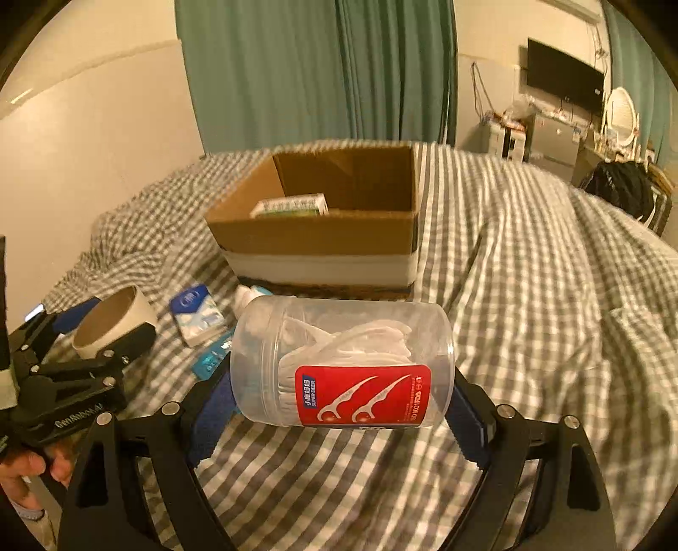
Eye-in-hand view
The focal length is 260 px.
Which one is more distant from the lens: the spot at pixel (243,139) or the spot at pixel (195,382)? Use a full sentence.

Between the spot at pixel (243,139) and the spot at pixel (195,382), the greater distance from the camera belongs to the spot at pixel (243,139).

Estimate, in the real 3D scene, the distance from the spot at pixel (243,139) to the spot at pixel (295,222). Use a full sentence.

A string stretched from the spot at pixel (243,139) to the spot at pixel (295,222) would measure 41.5 inches.

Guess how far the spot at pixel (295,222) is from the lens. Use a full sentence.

The picture puts the spot at pixel (295,222) at a depth of 8.9 inches.

